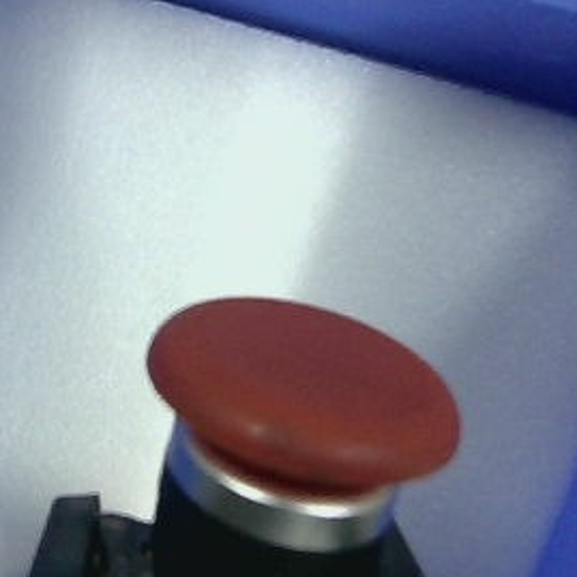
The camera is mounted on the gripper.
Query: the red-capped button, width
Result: approx. 4.0 cm
